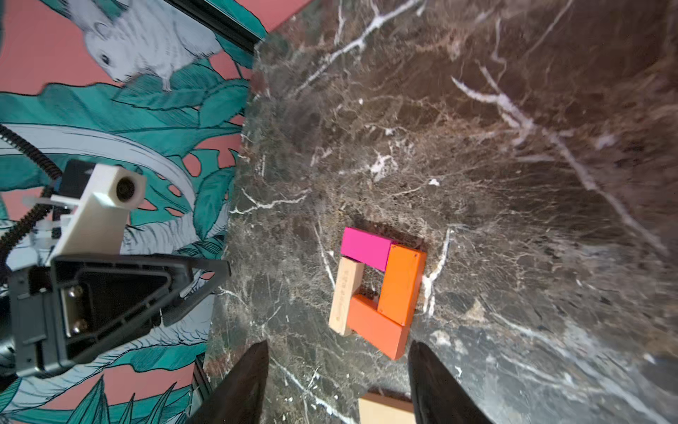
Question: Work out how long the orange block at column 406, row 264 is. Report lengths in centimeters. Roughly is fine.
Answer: 6 cm

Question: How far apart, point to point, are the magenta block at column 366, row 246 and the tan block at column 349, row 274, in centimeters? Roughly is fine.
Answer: 4 cm

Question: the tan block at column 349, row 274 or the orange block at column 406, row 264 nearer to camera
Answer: The orange block

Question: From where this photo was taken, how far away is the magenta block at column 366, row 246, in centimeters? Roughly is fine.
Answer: 24 cm

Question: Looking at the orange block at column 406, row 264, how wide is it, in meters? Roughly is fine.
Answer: 0.03 m

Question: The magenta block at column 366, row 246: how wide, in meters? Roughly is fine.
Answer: 0.03 m

